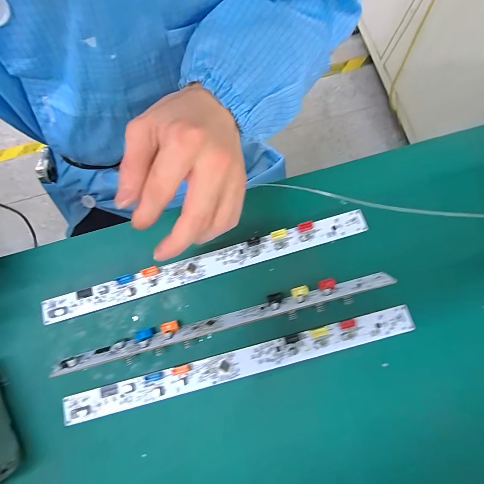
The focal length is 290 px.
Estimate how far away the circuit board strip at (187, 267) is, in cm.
25.6
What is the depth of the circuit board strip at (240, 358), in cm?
23.6
